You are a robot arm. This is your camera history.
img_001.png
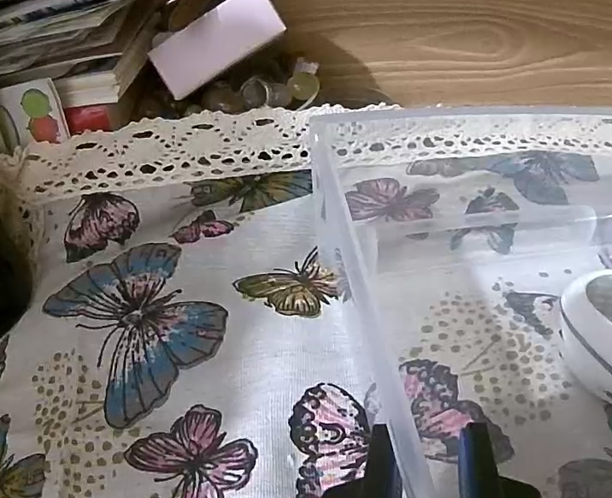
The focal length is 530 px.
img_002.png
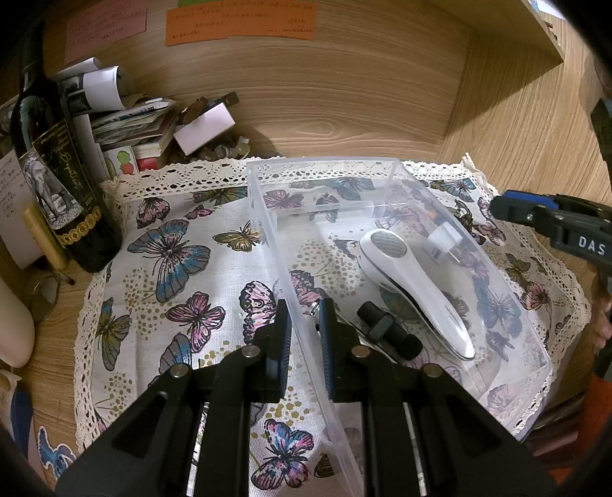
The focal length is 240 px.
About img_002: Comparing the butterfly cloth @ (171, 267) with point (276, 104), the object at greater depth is point (276, 104).
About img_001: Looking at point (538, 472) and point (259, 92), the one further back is point (259, 92).
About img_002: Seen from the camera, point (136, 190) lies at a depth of 8.4 inches.
